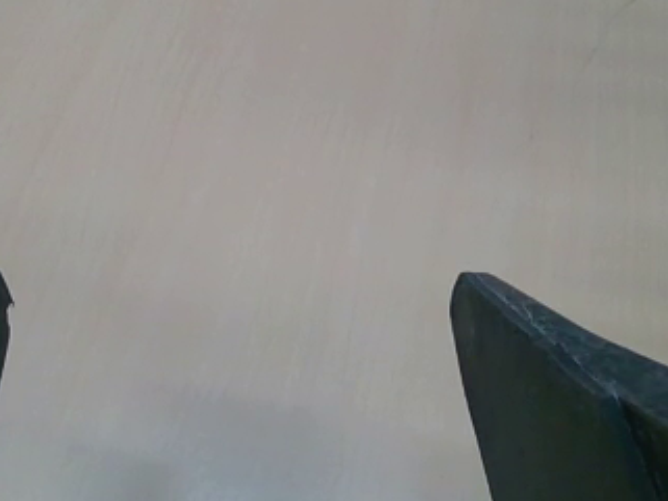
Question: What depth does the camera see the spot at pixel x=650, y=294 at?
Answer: Close to 0.237 metres.

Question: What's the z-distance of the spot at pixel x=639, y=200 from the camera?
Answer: It's about 0.252 metres away.

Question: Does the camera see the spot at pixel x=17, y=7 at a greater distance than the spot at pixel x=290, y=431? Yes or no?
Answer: yes

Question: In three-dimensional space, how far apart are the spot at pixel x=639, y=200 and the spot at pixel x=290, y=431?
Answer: About 0.126 metres, straight-line.

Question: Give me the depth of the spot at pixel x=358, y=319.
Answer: About 0.232 metres.

